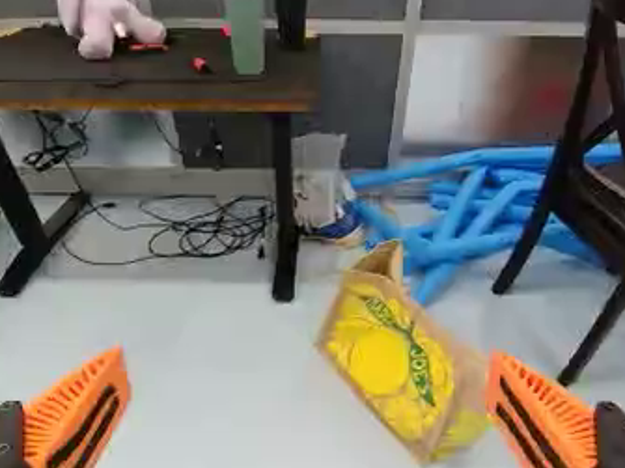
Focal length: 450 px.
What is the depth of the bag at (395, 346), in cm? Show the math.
Physical size ~ 45.3 cm
Edge pixels: (342, 274), (468, 444)
Apparent size = sqrt((468 - 342)**2 + (444 - 274)**2) = 212 px
Distance = focal length * physical size / apparent size = 450 * 45.3 / 212 = 96.2 cm
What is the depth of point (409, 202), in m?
1.793
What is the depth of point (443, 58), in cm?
149.9
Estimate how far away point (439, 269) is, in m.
1.370
